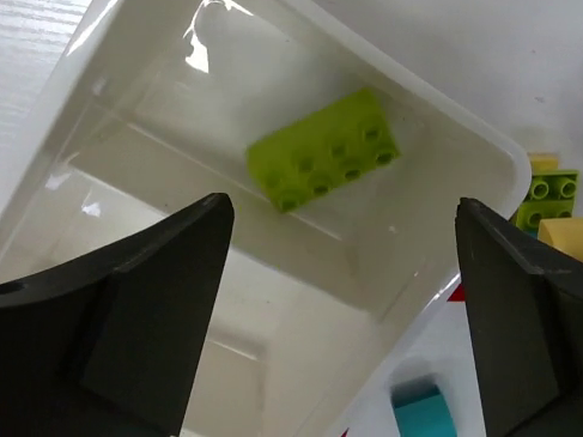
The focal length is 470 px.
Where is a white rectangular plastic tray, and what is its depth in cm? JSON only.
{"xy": [195, 54], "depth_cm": 21.6}
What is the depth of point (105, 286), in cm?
7.9
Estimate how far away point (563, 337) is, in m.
0.07
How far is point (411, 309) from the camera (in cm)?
17.0
